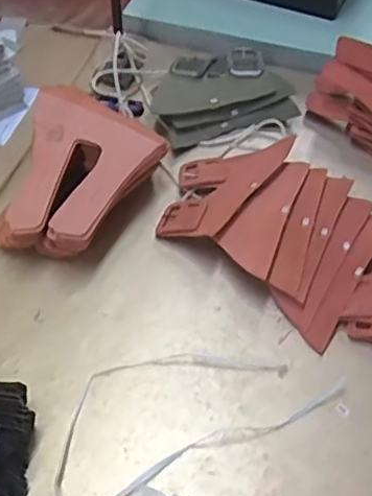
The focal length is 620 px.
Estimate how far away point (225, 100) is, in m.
0.72
